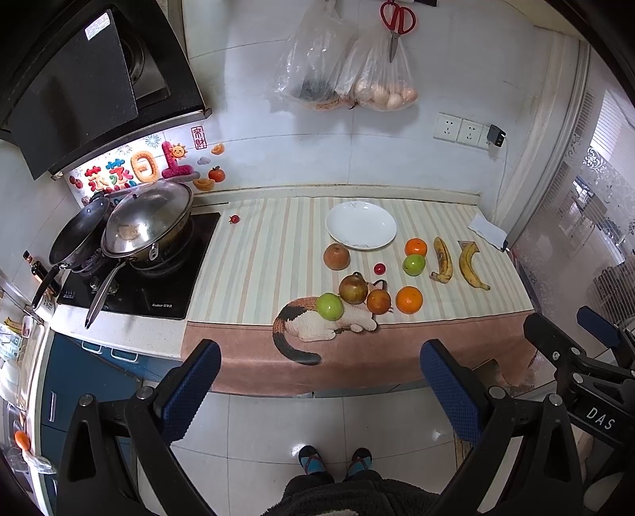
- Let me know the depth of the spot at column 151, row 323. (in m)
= 0.525
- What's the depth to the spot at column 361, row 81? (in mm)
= 446
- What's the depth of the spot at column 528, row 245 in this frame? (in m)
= 0.686
